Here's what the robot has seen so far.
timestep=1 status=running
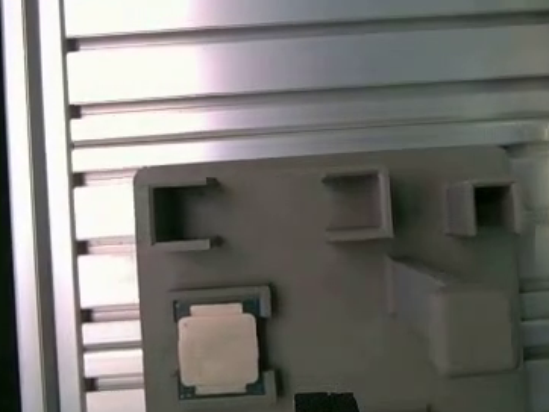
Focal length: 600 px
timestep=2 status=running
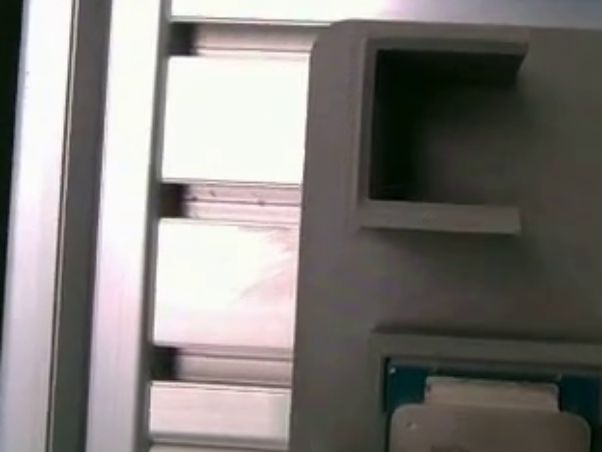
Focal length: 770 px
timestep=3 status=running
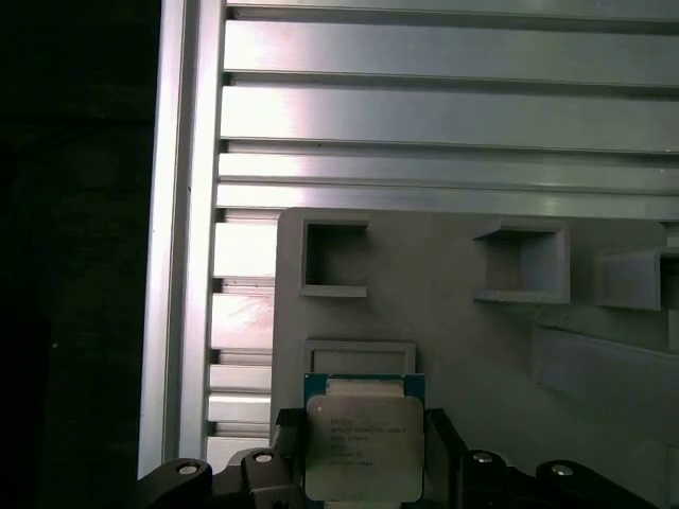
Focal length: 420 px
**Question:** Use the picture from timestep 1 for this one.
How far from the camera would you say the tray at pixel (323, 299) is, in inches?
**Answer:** Approximately 13.6 in.

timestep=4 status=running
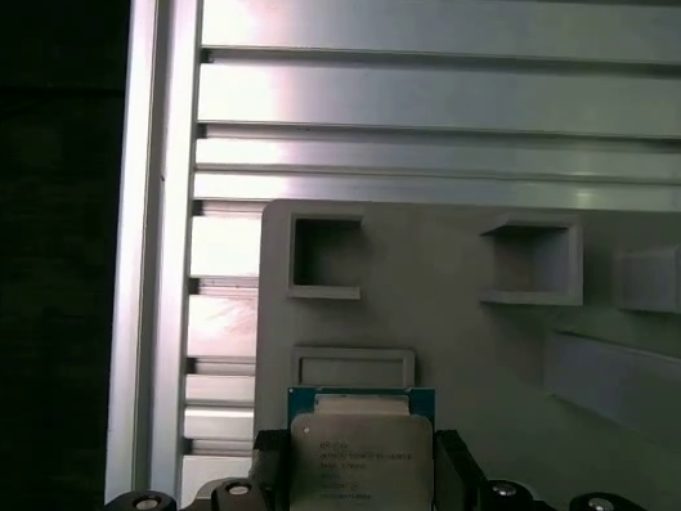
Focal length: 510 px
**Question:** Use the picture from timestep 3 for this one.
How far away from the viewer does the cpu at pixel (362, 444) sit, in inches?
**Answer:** The depth is 5.8 in.

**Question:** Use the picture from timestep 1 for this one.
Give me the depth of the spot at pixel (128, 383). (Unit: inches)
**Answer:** That's 14.0 in.

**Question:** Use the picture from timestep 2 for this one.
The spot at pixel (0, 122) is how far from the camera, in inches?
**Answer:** 43.7 in from the camera.

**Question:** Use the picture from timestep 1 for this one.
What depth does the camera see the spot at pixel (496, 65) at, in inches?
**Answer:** Around 13.8 in.

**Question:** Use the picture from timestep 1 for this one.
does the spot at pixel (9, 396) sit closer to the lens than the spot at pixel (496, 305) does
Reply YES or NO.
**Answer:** NO

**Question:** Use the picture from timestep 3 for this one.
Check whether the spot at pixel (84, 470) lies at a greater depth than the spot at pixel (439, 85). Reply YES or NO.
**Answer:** YES

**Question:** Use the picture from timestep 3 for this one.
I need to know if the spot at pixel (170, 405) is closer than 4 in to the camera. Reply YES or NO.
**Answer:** NO

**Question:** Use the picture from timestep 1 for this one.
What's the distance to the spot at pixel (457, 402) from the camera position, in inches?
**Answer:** Depth: 13.7 in.

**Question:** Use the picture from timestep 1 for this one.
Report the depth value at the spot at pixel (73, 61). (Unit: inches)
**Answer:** 14.0 in, roughly.

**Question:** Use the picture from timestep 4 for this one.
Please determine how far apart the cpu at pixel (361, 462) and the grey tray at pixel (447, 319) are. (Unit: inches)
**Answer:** 4.5 in

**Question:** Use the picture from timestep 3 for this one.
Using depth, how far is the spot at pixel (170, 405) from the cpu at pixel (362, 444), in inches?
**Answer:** They're about 5.3 in apart.

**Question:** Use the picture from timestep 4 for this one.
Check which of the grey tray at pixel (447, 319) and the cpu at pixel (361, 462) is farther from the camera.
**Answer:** That would be the grey tray.

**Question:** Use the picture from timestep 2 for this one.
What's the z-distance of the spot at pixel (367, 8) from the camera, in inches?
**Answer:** I'd estimate 7.3 in.

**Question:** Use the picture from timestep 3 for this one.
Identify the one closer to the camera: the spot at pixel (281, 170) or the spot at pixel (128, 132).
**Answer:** The spot at pixel (281, 170) sits closer.

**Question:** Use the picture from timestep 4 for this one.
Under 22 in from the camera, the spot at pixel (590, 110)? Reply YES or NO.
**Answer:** YES

